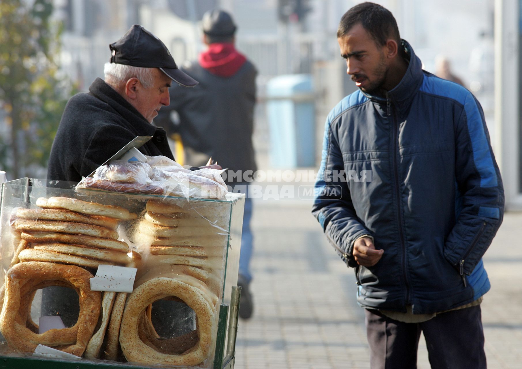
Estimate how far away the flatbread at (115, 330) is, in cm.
850.8
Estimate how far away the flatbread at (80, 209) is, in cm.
850.4
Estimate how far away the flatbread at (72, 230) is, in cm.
849.9
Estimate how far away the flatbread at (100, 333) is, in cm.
850.1
